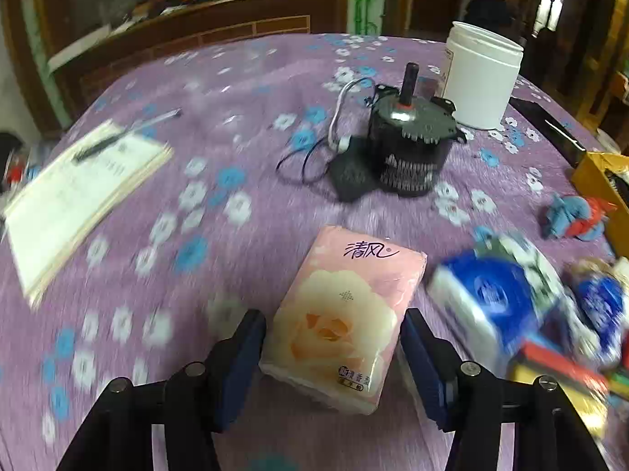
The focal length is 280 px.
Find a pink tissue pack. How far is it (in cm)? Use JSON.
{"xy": [334, 329], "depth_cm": 9.8}
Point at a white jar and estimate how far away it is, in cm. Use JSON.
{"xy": [481, 65], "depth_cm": 20.2}
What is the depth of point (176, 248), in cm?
15.7
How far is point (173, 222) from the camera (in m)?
0.170
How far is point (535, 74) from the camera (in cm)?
169.2
